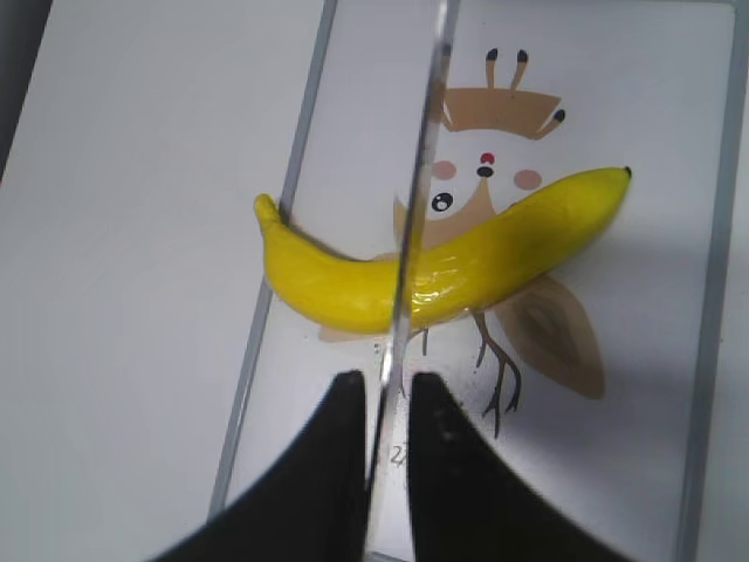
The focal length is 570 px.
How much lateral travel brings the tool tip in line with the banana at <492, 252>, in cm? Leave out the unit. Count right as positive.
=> +4.8
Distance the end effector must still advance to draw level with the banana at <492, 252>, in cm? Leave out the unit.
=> 13.8
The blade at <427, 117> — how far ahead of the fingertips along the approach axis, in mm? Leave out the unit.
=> 216
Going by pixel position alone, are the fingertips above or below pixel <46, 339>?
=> below
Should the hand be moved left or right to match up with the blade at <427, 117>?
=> right
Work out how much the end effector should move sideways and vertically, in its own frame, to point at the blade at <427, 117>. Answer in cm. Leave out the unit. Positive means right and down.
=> (+2.4, -3.8)
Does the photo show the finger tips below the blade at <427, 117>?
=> yes
